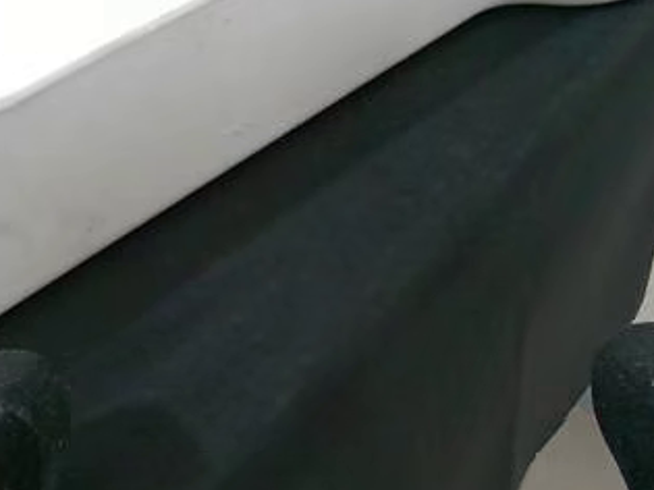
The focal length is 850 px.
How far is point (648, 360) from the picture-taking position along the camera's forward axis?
0.091 m

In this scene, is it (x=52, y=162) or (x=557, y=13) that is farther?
(x=557, y=13)

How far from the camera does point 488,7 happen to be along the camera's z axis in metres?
0.194

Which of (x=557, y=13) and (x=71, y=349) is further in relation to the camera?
(x=557, y=13)

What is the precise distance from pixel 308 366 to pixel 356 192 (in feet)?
0.129

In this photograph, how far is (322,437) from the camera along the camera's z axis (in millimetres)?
135

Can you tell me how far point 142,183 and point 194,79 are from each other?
0.019 m

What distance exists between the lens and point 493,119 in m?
0.175

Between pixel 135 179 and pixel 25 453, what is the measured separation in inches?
2.48

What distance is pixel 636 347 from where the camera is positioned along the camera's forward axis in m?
0.094

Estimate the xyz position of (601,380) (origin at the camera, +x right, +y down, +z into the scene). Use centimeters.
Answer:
(3.1, 1.6, 9.8)

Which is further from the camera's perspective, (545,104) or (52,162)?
(545,104)

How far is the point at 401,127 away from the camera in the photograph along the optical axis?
172 mm

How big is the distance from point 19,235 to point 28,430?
0.047 metres

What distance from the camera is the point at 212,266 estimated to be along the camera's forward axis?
5.77 inches

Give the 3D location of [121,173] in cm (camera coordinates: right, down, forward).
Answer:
(-3.3, -1.1, 13.2)

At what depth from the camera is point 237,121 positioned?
14.8 cm

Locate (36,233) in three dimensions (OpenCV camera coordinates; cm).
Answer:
(-4.4, -0.2, 12.5)

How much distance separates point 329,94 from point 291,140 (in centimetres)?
1.2

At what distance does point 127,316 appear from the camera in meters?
0.138

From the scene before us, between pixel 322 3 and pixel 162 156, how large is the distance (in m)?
0.038
